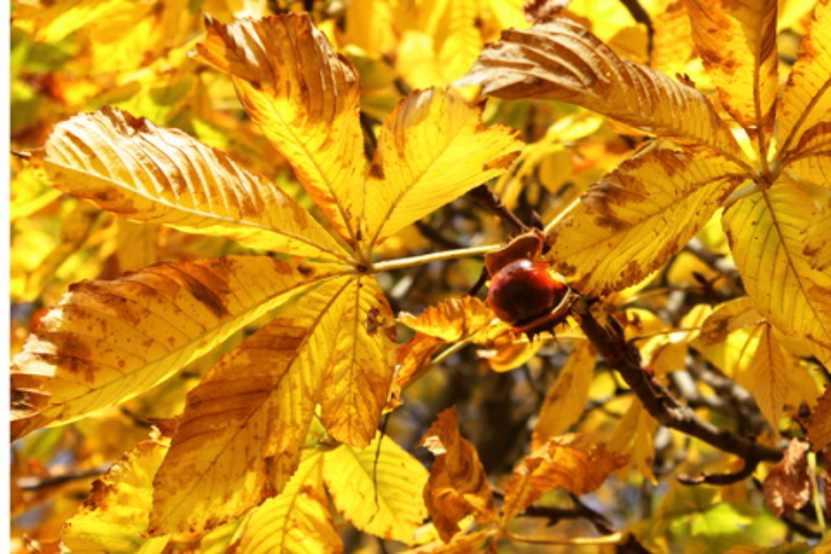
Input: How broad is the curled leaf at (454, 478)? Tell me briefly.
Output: Close to 1.1 in.
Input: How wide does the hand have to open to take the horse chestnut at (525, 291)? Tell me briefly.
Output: Just about 1.1 in.
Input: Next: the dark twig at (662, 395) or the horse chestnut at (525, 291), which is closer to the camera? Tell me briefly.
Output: The horse chestnut is in front.
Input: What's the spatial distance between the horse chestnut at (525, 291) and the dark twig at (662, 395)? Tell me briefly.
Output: Looks like 7.8 in.
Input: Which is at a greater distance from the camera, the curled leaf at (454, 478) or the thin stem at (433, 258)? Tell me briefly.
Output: That's the curled leaf.
